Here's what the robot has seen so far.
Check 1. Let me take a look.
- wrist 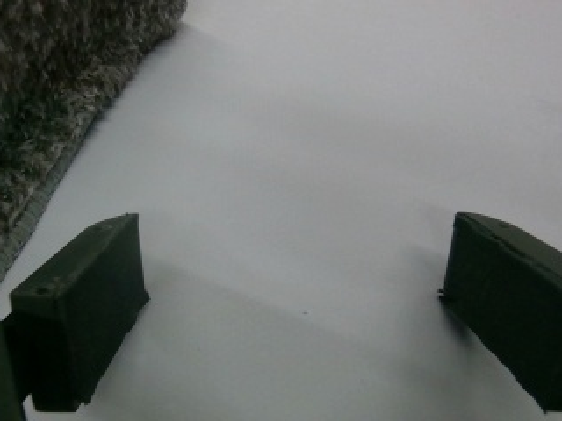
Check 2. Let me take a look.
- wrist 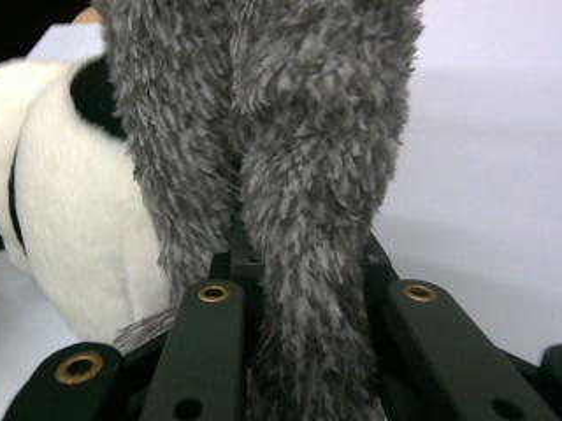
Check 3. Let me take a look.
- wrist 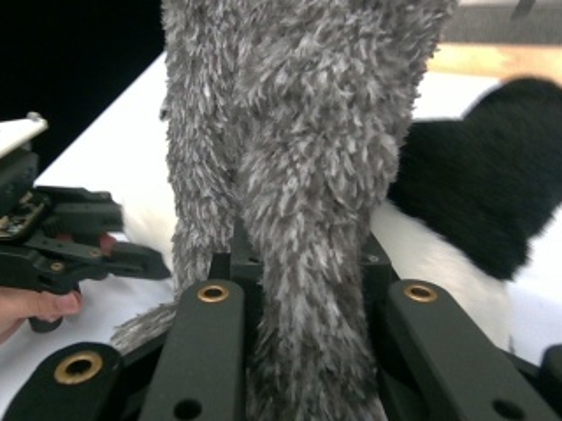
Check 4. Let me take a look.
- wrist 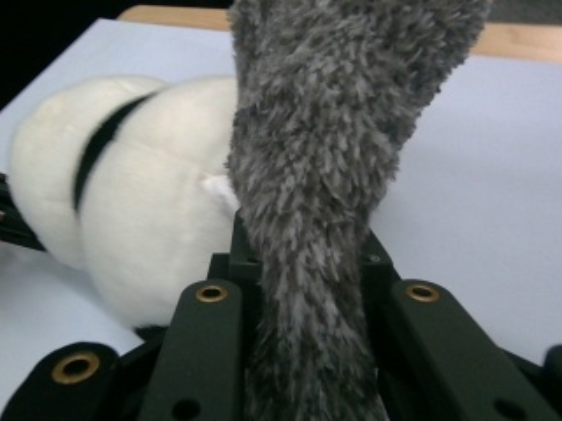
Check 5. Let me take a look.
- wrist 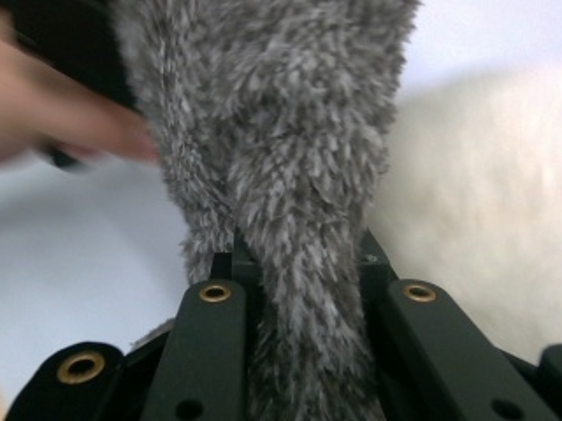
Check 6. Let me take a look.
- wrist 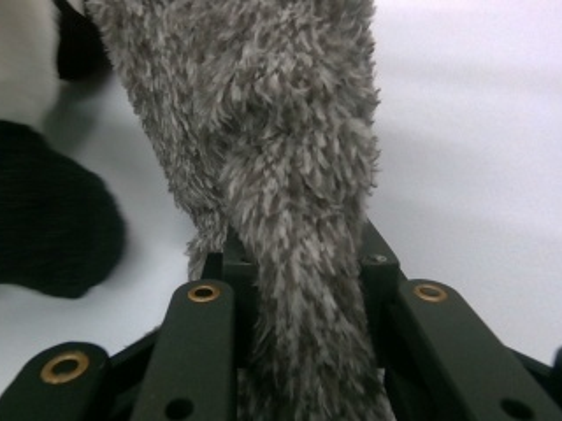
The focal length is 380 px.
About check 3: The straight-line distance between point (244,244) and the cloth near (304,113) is 3.2 cm.
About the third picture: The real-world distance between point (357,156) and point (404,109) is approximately 1.5 cm.
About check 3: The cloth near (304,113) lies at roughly 7.8 cm from the camera.
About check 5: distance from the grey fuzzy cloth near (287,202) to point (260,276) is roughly 1.6 cm
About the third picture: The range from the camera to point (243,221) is 9.4 cm.
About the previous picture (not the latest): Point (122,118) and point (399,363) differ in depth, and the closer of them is point (399,363).
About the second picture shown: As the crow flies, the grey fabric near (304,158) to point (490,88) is 21.5 cm.
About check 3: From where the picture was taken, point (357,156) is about 7.6 cm away.
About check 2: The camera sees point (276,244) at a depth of 7.8 cm.
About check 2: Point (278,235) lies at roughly 7.8 cm from the camera.
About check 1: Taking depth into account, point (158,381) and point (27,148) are 9.1 cm apart.
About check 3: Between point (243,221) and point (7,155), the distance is 20.0 cm.
